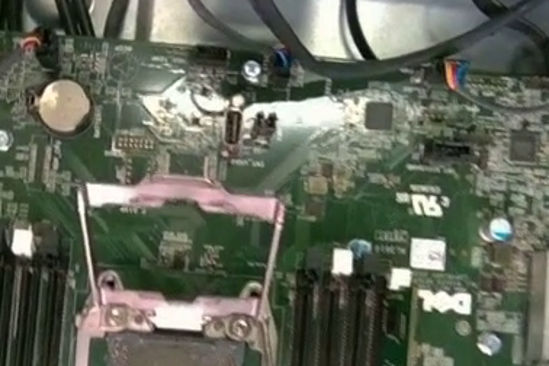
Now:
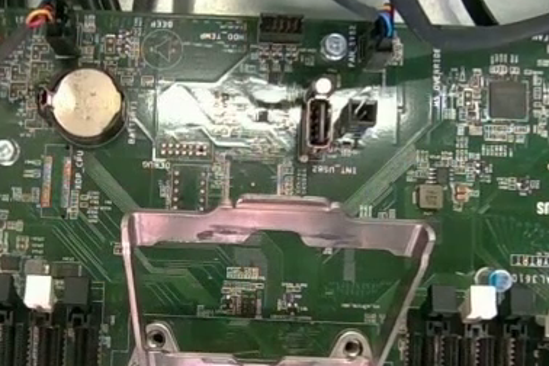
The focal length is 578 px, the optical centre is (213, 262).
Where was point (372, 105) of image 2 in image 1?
[273, 116]
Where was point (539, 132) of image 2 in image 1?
[401, 141]
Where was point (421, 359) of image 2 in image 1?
[303, 304]
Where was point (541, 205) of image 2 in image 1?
[400, 195]
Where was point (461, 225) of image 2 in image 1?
[340, 208]
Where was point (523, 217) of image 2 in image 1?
[386, 203]
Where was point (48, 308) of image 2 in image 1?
[29, 255]
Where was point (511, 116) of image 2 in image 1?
[381, 128]
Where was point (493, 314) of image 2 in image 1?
[350, 271]
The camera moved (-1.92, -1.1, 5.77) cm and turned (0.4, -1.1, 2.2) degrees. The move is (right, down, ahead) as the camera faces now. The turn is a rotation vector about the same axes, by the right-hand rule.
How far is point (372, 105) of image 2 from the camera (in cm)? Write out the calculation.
In image 1: (273, 116)
Lens distortion: small
With the camera's turn undone = (273, 116) rotated by (-0.4, 1.1, -2.2) degrees = (279, 118)
Parallax in x = 279 - 372 = -93 px
Pixels from centre = 279 - 213 = 66 px
Depth = (focal length × move right - pixels from centre × move ahead) / parallax = (578 × (-1.92) - 66 × 5.77) / (-93) = (-1109.76 - 380.82) / (-93) = -1490.58 / (-93) = 16.0 cm
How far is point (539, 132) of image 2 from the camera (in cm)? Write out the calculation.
In image 1: (401, 141)
Lens distortion: small
With the camera's turn undone = (401, 141) rotated by (-0.4, 1.1, -2.2) degrees = (408, 137)
Parallax in x = 408 - 539 = -131 px
Pixels from centre = 408 - 213 = 195 px
Depth = (focal length × move right - pixels from centre × move ahead) / parallax = (578 × (-1.92) - 195 × 5.77) / (-131) = (-1109.76 - 1125.15) / (-131) = -2234.91 / (-131) = 17.1 cm
